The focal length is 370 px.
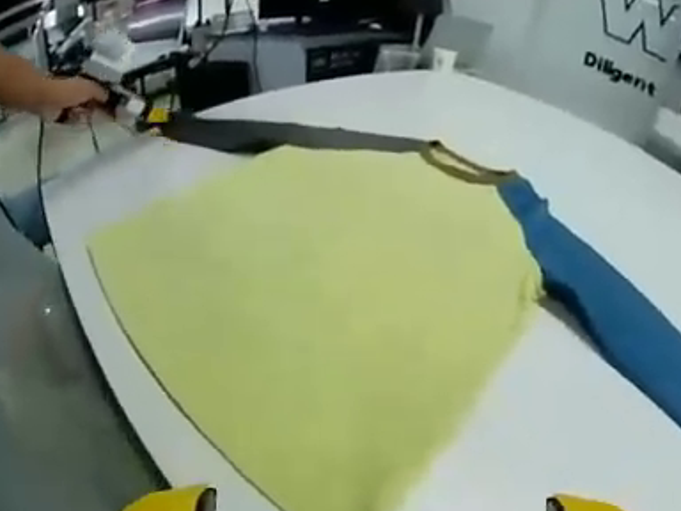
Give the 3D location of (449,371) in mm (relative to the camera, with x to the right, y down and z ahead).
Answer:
(70, 73, 223)

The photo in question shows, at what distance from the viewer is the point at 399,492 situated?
0.534 ft

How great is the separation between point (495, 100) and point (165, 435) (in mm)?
949

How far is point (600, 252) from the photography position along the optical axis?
343 mm

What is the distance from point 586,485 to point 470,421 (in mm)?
88

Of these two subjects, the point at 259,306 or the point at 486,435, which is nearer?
the point at 486,435

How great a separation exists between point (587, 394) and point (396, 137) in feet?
1.383

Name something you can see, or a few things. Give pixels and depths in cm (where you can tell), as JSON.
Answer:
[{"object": "blue sleeve", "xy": [632, 334], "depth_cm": 24.7}, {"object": "white table", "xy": [579, 485], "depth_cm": 15.7}, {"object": "dark grey sleeve", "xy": [295, 141]}]

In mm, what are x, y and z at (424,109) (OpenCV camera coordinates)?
(155, -289, 678)

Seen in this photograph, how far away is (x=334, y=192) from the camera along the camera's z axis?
388 mm

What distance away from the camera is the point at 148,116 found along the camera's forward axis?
49.1cm

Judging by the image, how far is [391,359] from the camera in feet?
0.756

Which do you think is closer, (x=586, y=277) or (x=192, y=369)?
(x=192, y=369)

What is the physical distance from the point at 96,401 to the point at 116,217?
236 millimetres

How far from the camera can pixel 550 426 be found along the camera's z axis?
19.0cm

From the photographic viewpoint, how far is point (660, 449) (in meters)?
0.166

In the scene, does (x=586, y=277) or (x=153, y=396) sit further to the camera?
(x=586, y=277)

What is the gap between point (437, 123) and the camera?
0.611 m
